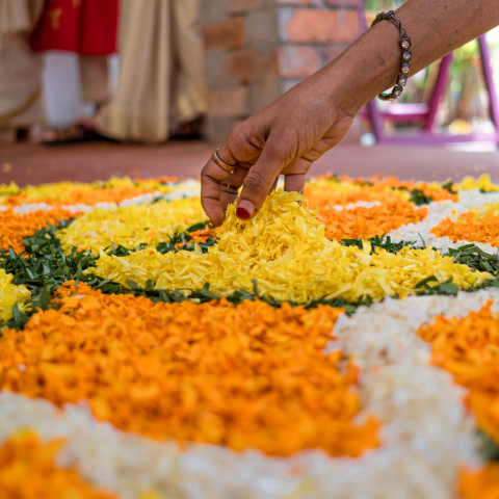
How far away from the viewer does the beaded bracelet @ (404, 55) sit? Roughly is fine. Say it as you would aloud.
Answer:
Sixty centimetres
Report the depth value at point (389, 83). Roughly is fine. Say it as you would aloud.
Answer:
Sixty-two centimetres
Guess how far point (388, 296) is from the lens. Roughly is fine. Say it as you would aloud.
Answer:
Fifty-three centimetres
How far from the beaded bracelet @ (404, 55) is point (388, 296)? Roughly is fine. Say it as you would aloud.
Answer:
Twenty centimetres
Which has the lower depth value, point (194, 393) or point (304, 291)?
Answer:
Point (194, 393)
